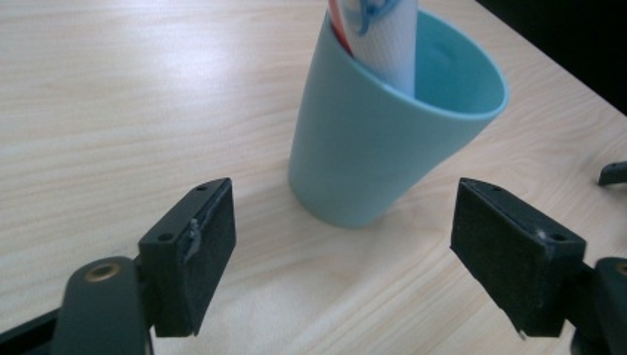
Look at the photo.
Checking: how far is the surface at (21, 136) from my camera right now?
approx. 16.7 cm
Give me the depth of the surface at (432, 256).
approx. 20.1 cm
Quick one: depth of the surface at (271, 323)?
approx. 15.0 cm
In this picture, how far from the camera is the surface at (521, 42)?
approx. 50.3 cm
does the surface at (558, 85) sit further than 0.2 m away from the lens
yes
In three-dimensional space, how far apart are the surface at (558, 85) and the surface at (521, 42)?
approx. 10.5 cm
